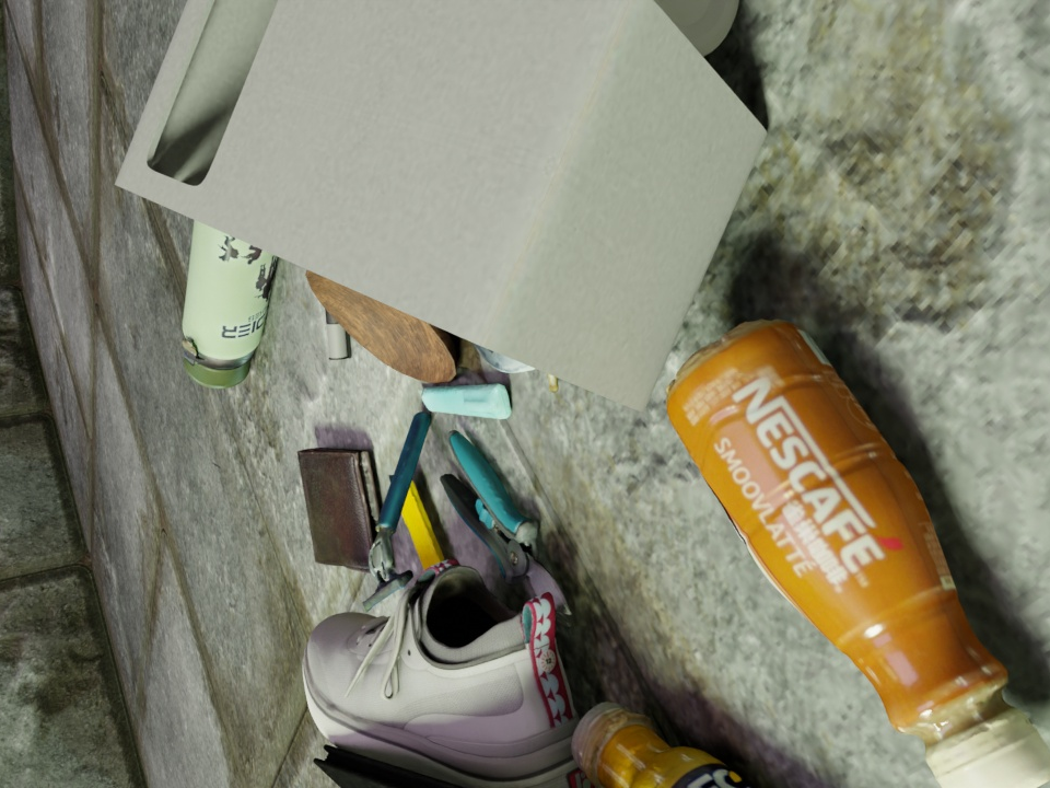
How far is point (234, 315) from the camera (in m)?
0.878
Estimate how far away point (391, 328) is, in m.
0.614
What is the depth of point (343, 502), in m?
0.802
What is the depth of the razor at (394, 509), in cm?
62.9
